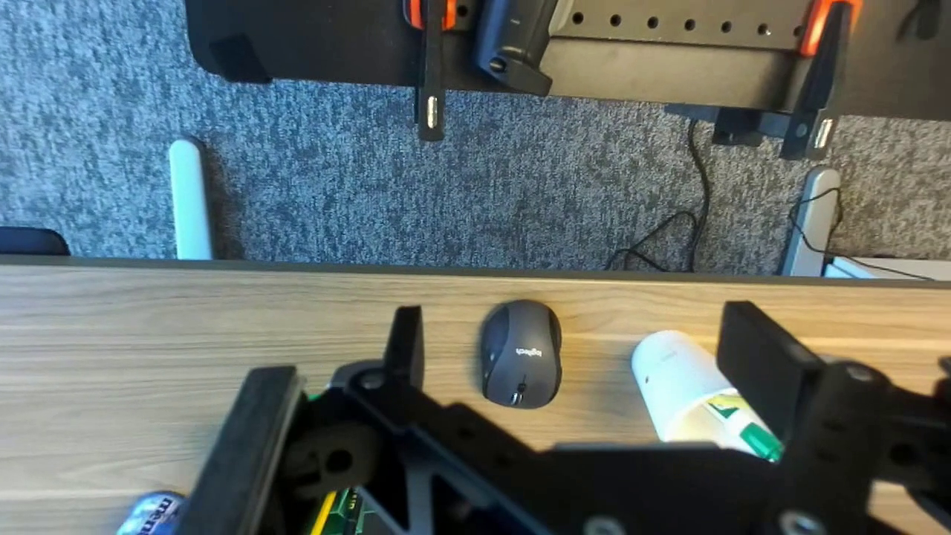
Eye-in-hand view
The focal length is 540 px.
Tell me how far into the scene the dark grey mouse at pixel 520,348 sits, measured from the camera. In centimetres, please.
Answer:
42.8 cm from the camera.
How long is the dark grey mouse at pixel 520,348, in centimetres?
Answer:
Looks like 9.0 cm.
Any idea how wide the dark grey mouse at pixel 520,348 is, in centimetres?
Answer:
6.3 cm
